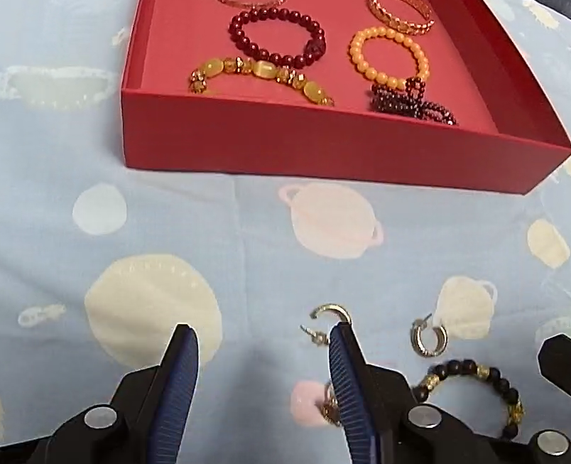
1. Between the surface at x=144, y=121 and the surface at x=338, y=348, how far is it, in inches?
about 4.4 in
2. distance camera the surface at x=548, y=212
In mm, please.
about 253 mm
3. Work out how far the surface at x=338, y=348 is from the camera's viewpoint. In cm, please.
about 11.5 cm
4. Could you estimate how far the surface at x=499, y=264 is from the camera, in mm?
about 219 mm
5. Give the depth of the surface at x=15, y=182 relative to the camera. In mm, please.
about 170 mm
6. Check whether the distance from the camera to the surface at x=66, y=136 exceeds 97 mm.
yes
